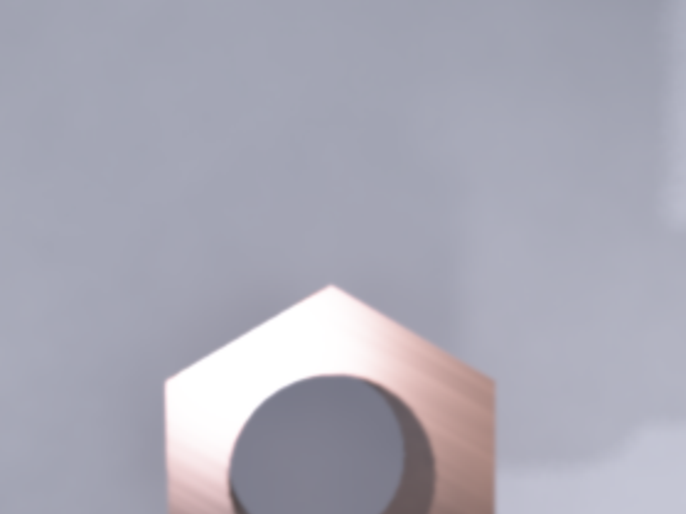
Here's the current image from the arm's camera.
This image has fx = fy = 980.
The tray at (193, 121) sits 14 centimeters from the camera.
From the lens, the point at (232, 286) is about 13 centimeters away.
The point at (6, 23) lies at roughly 13 centimeters from the camera.
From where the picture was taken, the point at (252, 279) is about 13 centimeters away.
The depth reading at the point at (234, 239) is 13 centimeters.
